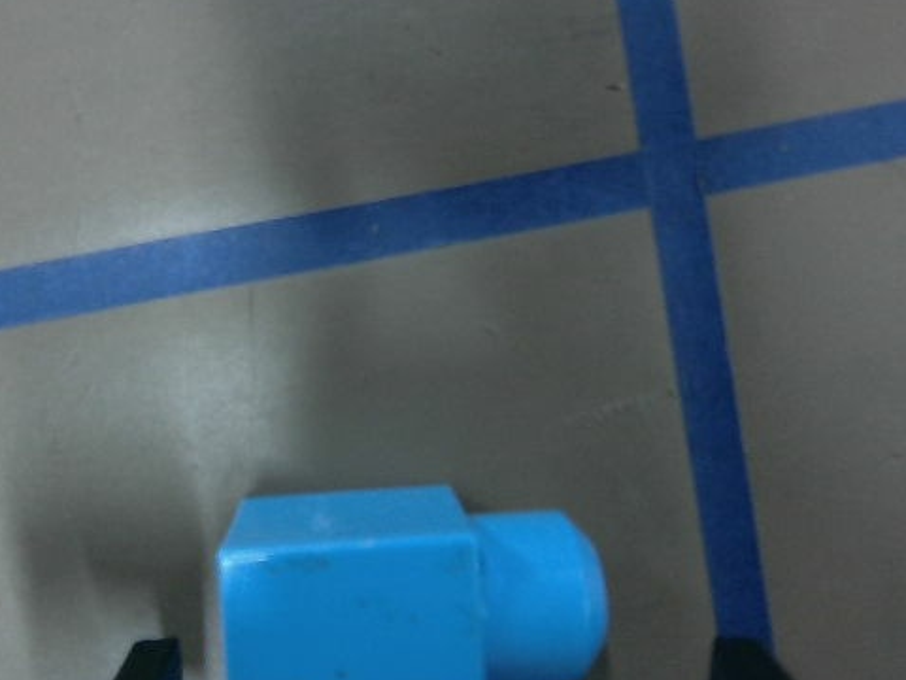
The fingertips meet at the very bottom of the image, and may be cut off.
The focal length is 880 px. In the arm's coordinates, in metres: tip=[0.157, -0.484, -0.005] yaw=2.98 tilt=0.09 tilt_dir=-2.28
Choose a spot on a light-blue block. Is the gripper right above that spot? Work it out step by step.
Light-blue block: pixel (380, 639)
Spot straight below the gripper: (452, 653)
Offset right in the image ≈ -0.014 m
Offset up in the image ≈ 0.016 m
Image right, in the arm's axes = (cos(yaw), sin(yaw)) = (cos(2.98), sin(2.98)) = (-0.987, 0.161)
Image up, in the arm's axes = (-sin(yaw), cos(yaw)) = (-0.161, -0.987)
Move = offset right * image right + offset up * image up = -0.014 * (-0.987, 0.161) + 0.016 * (-0.161, -0.987) = (0.011, -0.018) m
New position = tip + move = (0.157, -0.484) + (0.011, -0.018) = (0.168, -0.502) m
Length of the move = sqrt(0.011^2 + (-0.018)^2) = 0.021 m
Lined up (within 0.02 m)? 0.021 >= 0.02, so no
